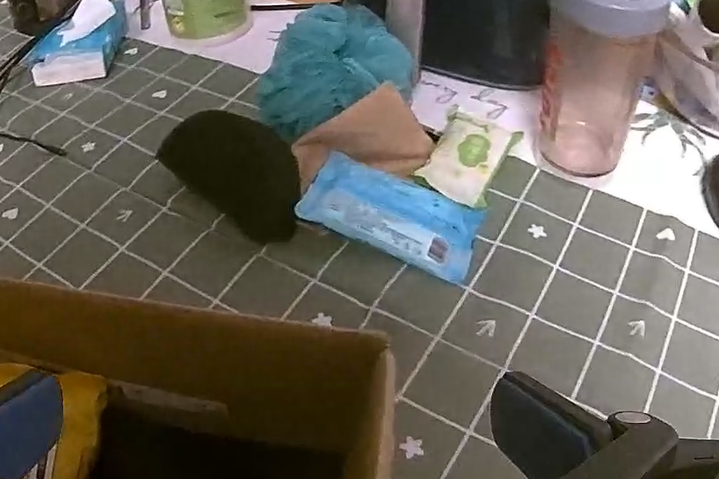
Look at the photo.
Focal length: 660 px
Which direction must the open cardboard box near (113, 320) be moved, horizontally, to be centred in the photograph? right
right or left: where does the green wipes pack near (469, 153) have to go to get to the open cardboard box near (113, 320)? left
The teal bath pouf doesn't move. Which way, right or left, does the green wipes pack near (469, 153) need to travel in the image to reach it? left
